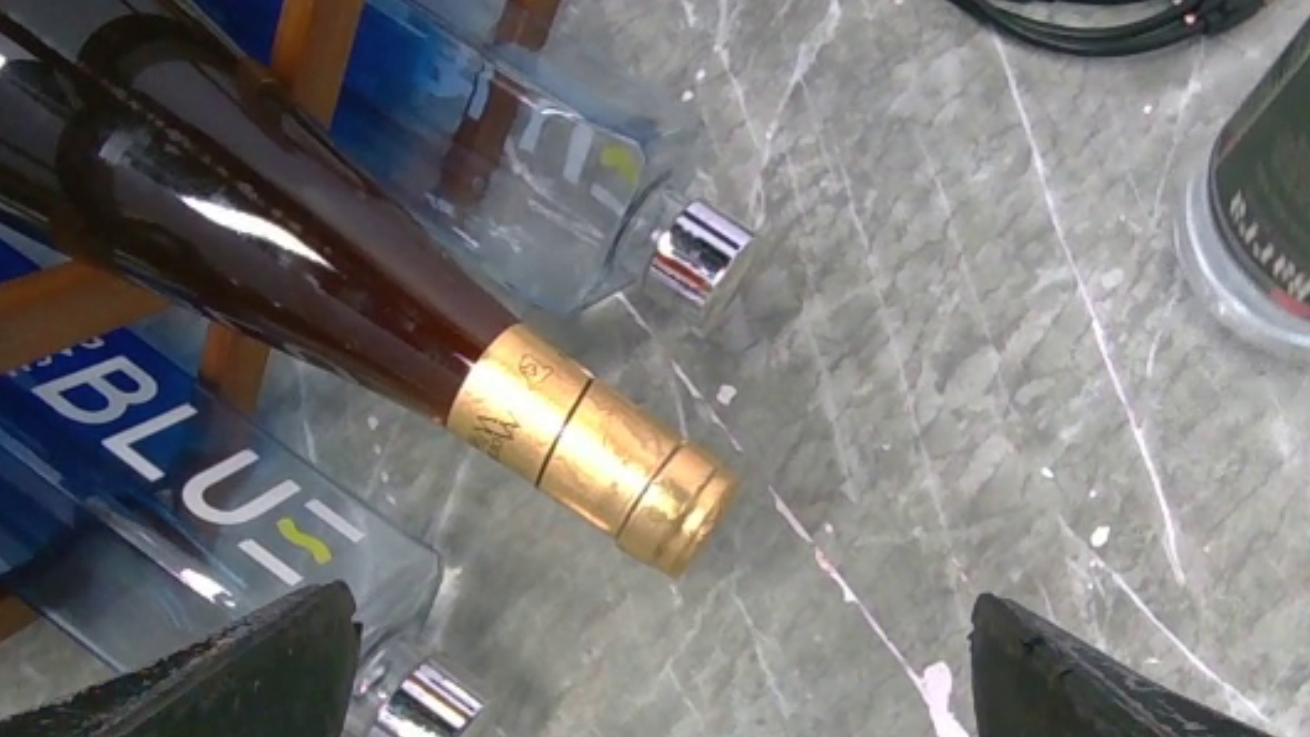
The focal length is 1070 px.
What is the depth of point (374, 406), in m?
0.388
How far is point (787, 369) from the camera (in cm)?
39.2
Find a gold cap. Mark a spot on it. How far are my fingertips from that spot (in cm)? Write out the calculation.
Where the fingertips would meet: pixel (660, 617), depth ≈ 14.9 cm
Gold cap: pixel (542, 416), depth ≈ 23.4 cm
Ahead = object depth − fingertip depth = 23.4 − 14.9 = 8.5 cm
Right of the fingertips ≈ -2.9 cm
Down from the fingertips ≈ -3.4 cm
Distance = √(ahead² + right² + down²) = √(8.5² + (-2.9)² + (-3.4)²) = 9.6 cm
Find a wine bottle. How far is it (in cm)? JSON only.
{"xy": [156, 164], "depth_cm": 23.3}
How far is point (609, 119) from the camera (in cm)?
29.9
